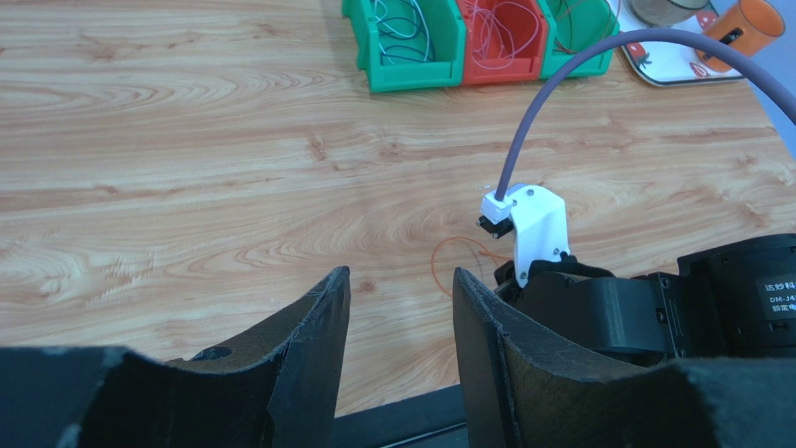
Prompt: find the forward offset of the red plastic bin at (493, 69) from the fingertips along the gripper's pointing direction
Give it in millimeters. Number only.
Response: 411

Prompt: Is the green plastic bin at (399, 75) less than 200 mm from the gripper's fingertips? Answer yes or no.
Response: No

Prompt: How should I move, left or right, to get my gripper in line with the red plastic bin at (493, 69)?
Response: right

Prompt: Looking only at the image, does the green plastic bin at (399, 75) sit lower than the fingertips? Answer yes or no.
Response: No

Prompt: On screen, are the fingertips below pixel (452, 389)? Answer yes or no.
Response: No

